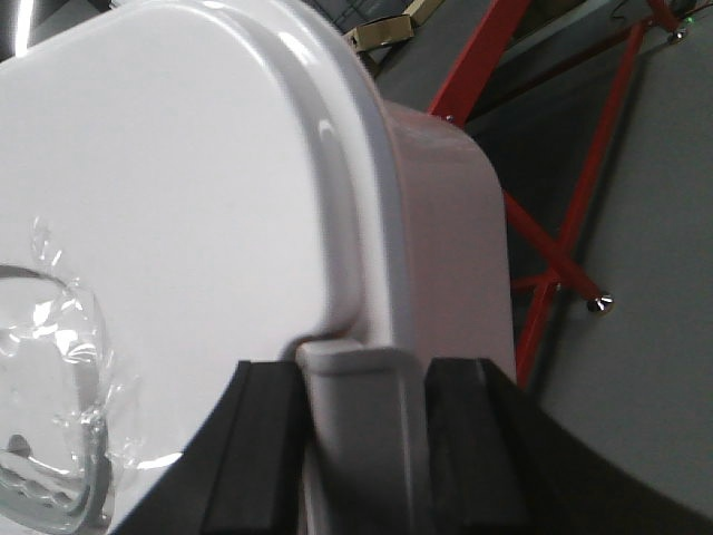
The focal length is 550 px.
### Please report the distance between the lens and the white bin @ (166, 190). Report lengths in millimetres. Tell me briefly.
Depth: 125 millimetres.

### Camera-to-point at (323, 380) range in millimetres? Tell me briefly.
Roughly 99 millimetres.

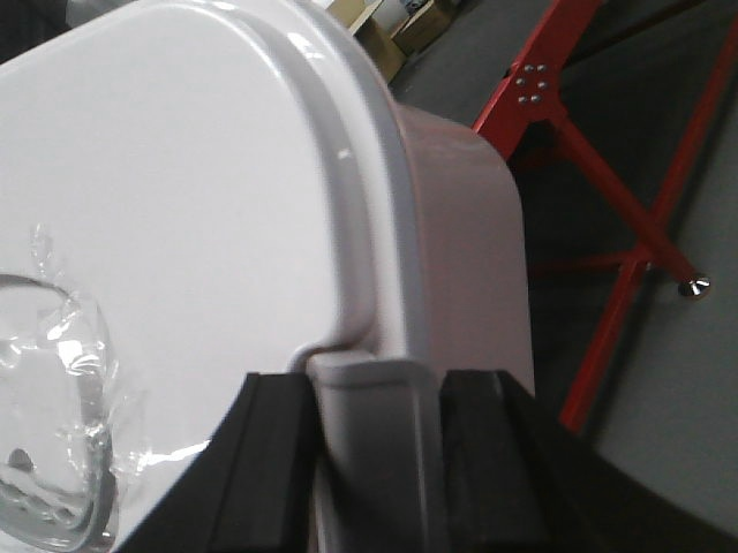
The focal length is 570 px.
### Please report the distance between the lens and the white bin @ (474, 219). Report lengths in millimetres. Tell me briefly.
Depth: 184 millimetres.

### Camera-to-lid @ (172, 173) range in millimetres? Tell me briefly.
Roughly 146 millimetres.

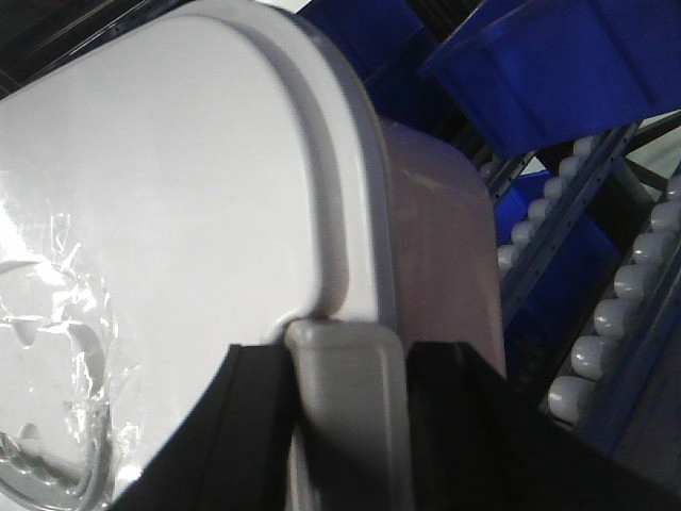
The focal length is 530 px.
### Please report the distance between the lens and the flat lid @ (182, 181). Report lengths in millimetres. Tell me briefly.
Depth: 132 millimetres.

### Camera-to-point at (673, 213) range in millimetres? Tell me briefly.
Roughly 515 millimetres.

